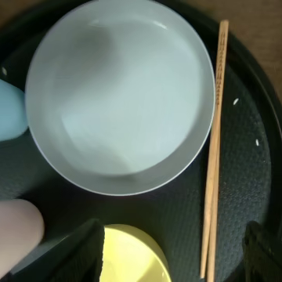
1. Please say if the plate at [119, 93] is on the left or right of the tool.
Pretty sure it's left.
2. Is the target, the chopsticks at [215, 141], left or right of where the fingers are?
Should be right.
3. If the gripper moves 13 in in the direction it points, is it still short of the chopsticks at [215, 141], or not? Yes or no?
no
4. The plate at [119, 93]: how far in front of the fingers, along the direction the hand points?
About 7.3 in.
